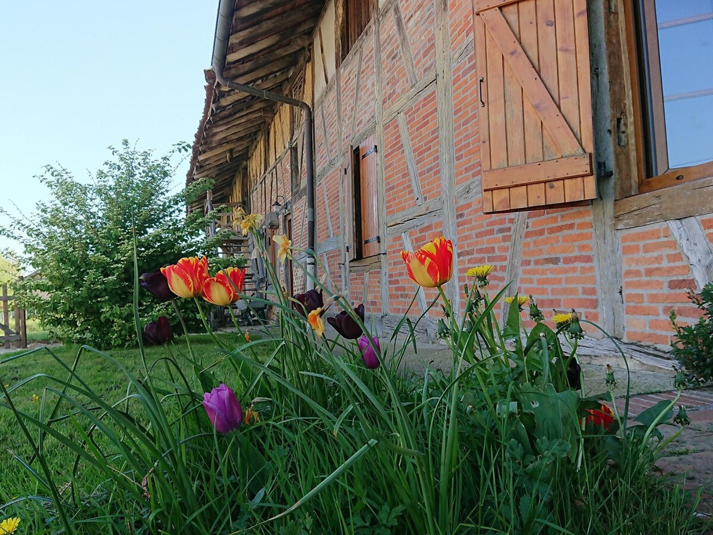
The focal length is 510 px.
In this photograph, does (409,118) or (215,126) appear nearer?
(409,118)

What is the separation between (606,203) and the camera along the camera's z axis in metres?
2.94

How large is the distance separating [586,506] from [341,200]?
6.22 m

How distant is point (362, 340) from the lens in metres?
1.28

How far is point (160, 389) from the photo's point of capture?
3.76 feet

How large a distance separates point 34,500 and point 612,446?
118 centimetres

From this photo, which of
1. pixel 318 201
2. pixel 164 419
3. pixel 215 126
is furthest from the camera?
pixel 215 126

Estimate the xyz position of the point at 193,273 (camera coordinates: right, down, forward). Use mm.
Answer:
(-348, 12, 1086)

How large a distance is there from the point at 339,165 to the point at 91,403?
192 inches

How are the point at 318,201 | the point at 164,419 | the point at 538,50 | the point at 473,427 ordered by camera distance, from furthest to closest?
the point at 318,201 > the point at 538,50 > the point at 473,427 > the point at 164,419

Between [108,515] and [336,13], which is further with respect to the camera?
[336,13]

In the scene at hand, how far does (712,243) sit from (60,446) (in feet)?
9.85

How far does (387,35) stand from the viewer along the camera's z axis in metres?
5.38

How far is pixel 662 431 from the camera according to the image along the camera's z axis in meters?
1.66

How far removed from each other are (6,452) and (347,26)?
6.25 meters

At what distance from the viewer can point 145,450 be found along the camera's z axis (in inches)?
47.9

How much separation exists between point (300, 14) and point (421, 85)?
3769 mm

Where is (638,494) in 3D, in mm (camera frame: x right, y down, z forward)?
(565, 455, 1017)

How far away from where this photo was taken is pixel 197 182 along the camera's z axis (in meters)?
6.95

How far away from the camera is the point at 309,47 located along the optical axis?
327 inches

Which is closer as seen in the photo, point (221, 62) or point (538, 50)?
point (538, 50)

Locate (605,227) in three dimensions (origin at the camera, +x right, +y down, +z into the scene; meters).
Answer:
(1.45, -0.23, 2.96)

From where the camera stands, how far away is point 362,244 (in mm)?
6457
